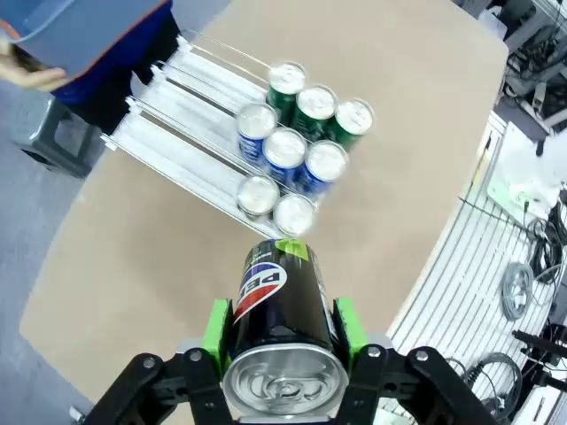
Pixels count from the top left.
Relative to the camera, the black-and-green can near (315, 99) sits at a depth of 39.4 centimetres.
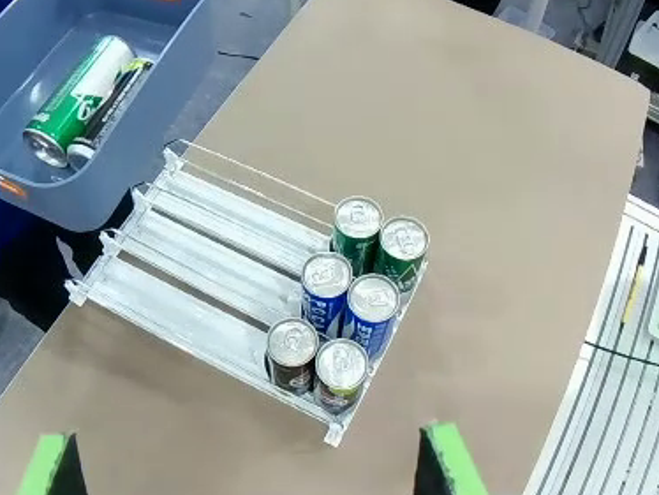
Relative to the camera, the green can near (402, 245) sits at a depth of 63.6 centimetres.
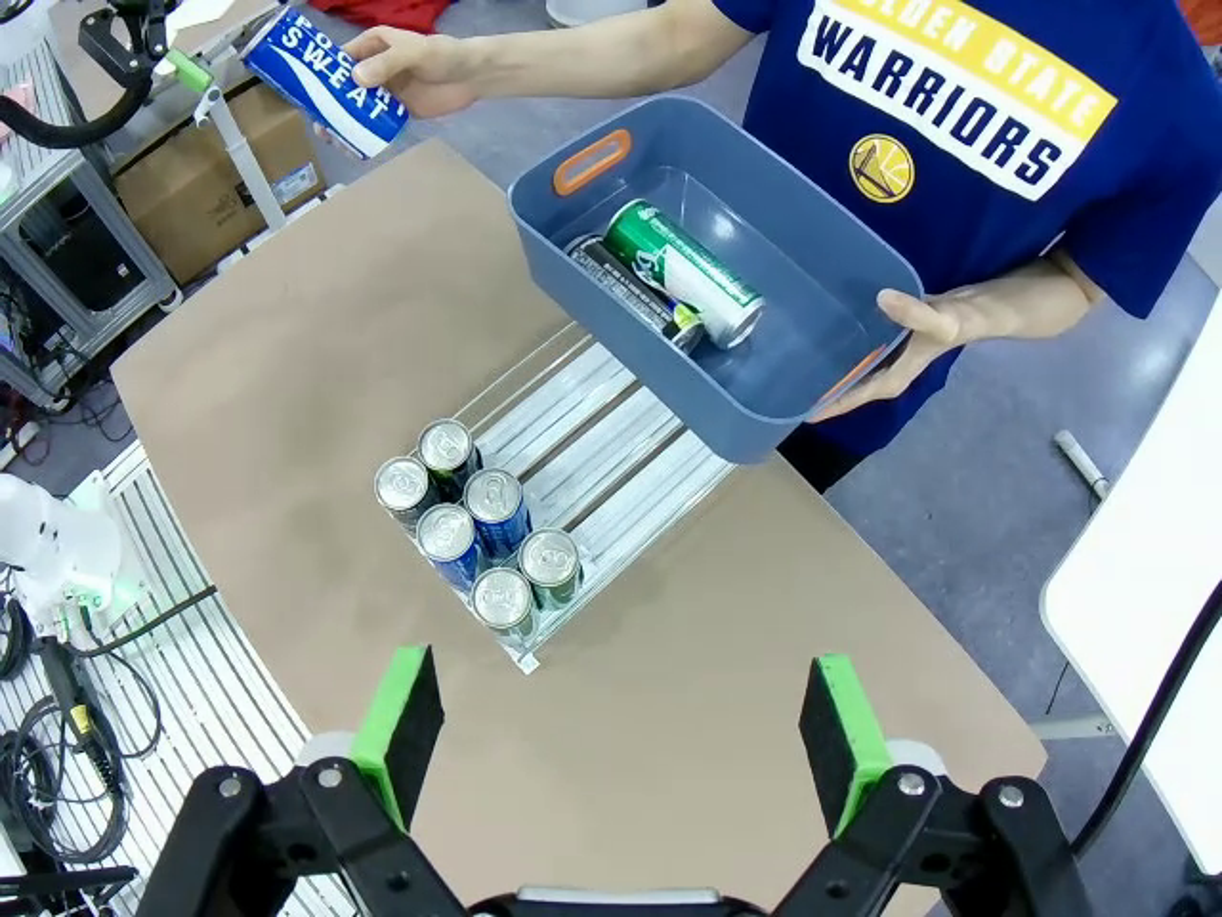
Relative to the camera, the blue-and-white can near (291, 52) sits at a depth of 36.1 centimetres.
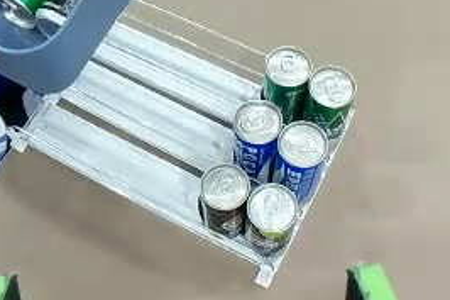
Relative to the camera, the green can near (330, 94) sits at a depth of 63.6 centimetres.
